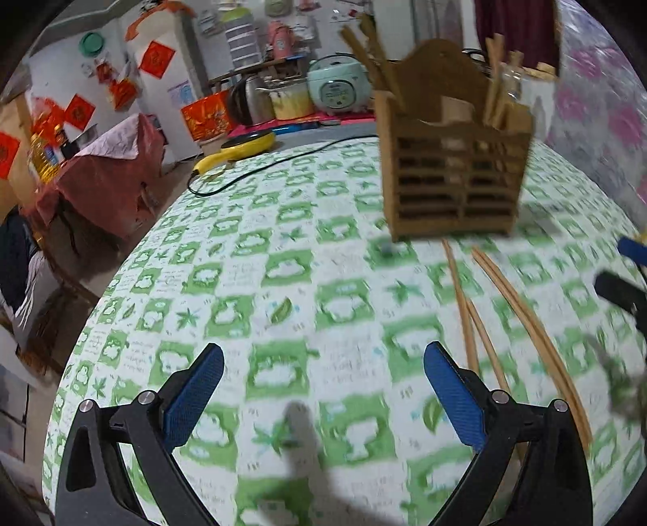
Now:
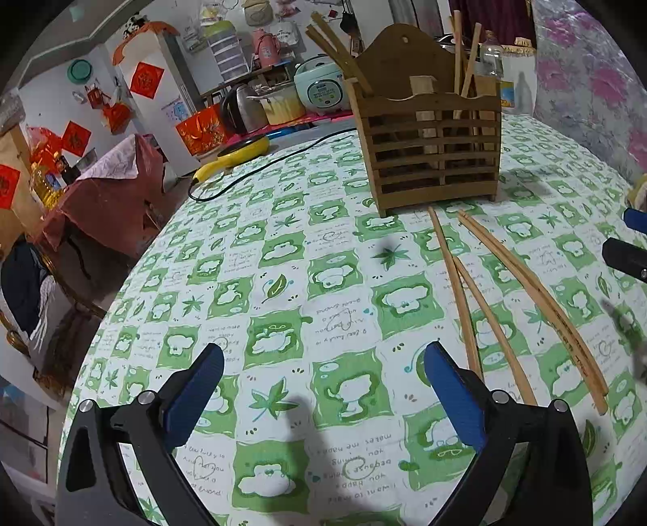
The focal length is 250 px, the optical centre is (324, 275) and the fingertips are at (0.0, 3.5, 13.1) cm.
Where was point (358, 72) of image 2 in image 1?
[395, 87]
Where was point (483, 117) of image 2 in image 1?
[510, 152]
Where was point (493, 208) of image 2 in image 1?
[506, 246]
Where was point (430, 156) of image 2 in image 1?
[452, 186]
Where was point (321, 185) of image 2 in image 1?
[330, 197]
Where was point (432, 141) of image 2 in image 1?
[457, 172]
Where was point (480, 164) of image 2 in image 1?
[500, 199]
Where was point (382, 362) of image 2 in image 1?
[390, 406]
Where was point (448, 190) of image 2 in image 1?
[464, 222]
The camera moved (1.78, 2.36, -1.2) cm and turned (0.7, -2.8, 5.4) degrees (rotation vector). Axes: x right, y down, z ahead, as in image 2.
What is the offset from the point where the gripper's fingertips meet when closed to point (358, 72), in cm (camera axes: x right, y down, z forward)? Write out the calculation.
Match in image 1: (395, 87)
Lens distortion: too large to triangulate
Depth ≈ 14.5 cm
Right of the camera ≈ 2.6 cm
Down from the camera ≈ -15.8 cm
Offset = (right, down, depth) − fingertips = (2.6, -15.8, 14.5) − (0.0, 3.5, 13.1) = (2.6, -19.3, 1.4) cm
If I closed now, would that point be between the fingertips? no
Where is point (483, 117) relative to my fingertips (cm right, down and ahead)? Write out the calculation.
Match in image 1: (510, 152)
Lens distortion: too large to triangulate
Depth ≈ 16.3 cm
Right of the camera ≈ 14.9 cm
Down from the camera ≈ -14.9 cm
Offset = (right, down, depth) − fingertips = (14.9, -14.9, 16.3) − (0.0, 3.5, 13.1) = (14.9, -18.4, 3.2) cm
If I closed now, would that point be between the fingertips? no
